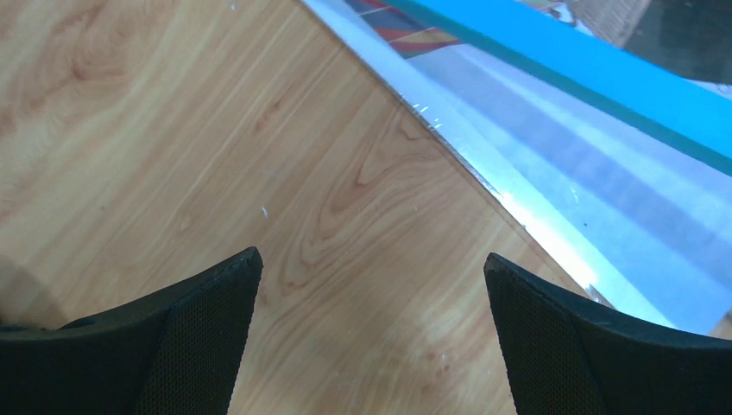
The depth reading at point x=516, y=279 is 11.7 centimetres.
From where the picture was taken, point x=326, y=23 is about 22.4 centimetres away.
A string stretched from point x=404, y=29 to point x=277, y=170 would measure 11.4 centimetres.
